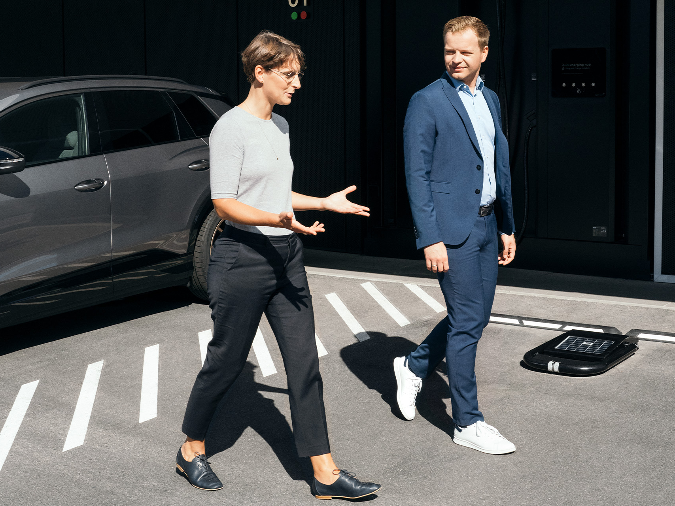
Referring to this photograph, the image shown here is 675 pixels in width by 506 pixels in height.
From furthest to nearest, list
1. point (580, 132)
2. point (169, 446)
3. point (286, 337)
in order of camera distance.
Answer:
point (580, 132)
point (169, 446)
point (286, 337)

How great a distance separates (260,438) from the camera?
4.37 metres

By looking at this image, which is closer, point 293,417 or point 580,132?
point 293,417

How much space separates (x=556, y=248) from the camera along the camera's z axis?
8.21 m

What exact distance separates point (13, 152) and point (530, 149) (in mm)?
4840

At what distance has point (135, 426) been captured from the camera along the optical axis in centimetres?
455

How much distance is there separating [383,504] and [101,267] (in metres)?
3.22

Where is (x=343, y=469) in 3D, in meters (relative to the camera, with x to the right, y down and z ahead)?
(0.03, 1.00, 3.93)

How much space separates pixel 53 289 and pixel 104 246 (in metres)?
0.48

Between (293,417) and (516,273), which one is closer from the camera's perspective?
(293,417)

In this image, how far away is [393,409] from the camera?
4726 millimetres

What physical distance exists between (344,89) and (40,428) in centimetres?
570

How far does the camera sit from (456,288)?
4.07m

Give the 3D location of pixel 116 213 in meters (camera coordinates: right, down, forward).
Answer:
(-1.58, -0.28, 6.11)

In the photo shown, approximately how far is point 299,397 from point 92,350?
9.10ft

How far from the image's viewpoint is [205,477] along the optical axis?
148 inches

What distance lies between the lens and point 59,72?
12.1 meters

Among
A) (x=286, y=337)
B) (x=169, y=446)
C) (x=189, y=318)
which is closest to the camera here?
(x=286, y=337)

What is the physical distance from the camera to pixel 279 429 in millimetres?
4490

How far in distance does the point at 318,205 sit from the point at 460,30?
1.20m

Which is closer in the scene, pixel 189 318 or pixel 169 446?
pixel 169 446

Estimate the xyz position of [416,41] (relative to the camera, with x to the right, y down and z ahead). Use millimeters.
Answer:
(808, -2162, 8714)

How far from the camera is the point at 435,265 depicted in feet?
13.3
